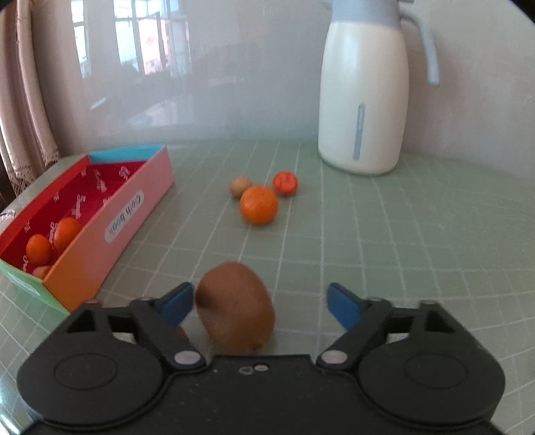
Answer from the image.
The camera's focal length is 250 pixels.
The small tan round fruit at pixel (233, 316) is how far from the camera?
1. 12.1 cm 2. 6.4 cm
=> 1
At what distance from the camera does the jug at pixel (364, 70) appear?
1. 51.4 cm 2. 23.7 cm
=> 2
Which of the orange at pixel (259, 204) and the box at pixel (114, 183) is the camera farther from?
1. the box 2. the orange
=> 1
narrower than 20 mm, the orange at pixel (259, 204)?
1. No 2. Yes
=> 1
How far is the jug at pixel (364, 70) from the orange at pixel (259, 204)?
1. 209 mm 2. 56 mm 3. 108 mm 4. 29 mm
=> 1
